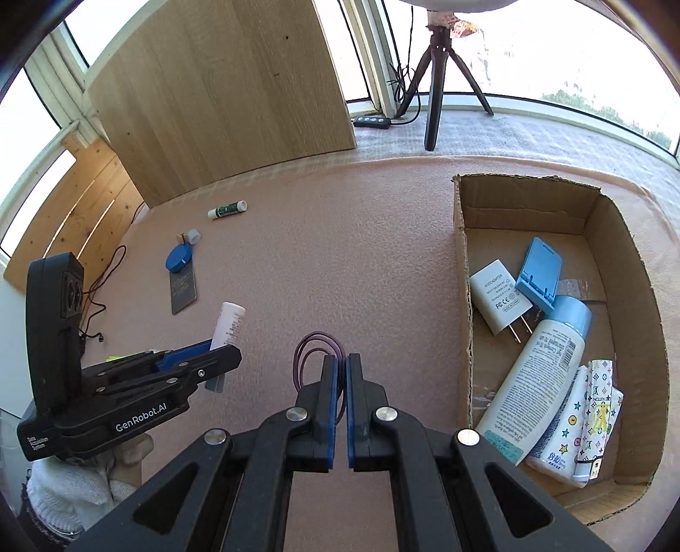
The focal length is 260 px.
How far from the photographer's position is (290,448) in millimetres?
67

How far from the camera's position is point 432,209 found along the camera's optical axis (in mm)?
259

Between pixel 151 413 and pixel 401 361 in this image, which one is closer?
pixel 151 413

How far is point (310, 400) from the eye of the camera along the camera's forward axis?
8.9 cm

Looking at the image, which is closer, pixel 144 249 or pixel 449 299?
pixel 449 299

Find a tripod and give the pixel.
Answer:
[437, 76]

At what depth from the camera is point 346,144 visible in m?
0.36

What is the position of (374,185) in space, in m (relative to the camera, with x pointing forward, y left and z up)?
(0.301, -0.040, 0.134)

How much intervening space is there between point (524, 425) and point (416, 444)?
11.3 centimetres

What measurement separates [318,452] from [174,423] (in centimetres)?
25.5

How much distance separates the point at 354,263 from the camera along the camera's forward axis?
0.829ft

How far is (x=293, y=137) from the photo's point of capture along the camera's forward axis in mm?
360

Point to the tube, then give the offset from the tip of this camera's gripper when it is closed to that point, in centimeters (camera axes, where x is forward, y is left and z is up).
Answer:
(228, 325), offset (6.0, 8.8, 1.3)

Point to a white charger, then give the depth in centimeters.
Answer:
[500,297], 16.5 centimeters

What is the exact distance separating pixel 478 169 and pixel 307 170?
24.6 centimetres

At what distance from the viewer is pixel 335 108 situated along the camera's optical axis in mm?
312

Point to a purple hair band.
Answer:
(312, 345)

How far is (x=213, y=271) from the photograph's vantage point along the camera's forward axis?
0.31 metres

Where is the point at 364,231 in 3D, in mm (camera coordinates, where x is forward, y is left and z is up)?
(269, -24, 66)

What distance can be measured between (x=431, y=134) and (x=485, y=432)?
1.164 feet

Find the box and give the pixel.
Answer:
[460, 271]

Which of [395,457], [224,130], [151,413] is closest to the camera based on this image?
[395,457]

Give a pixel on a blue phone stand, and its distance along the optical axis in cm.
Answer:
(537, 271), 16.7 cm
